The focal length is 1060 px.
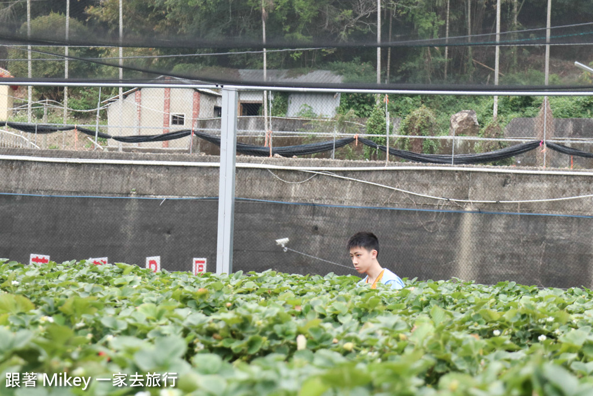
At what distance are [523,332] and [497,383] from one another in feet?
6.37

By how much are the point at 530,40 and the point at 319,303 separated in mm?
3802

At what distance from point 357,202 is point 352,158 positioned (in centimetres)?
667

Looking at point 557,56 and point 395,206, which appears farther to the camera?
point 395,206

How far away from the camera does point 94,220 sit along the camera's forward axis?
1762 cm

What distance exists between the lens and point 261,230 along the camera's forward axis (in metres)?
17.4

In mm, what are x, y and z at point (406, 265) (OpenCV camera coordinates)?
(1754, 1074, 16984)

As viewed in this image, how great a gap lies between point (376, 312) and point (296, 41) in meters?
3.86

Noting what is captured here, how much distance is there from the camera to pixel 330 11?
7.24m

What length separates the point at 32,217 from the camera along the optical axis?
17.7 metres

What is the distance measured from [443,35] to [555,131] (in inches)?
1018

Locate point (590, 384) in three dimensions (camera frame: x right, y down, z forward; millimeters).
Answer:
(586, 370, 2113)

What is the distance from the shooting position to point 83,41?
7687 millimetres

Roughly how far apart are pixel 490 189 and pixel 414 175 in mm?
1258

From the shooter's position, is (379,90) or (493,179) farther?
(493,179)

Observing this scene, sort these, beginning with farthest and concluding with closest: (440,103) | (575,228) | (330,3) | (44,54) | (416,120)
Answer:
(440,103) > (416,120) > (575,228) > (44,54) > (330,3)

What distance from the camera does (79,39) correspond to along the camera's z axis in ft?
25.1

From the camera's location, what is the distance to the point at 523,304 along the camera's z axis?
168 inches

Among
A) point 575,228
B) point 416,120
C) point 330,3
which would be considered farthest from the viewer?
point 416,120

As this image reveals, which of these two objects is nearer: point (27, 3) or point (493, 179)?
point (27, 3)

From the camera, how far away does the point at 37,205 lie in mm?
17750

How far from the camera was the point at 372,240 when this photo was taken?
295 inches

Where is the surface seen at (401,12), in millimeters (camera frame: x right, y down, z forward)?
(711, -1254, 7187)
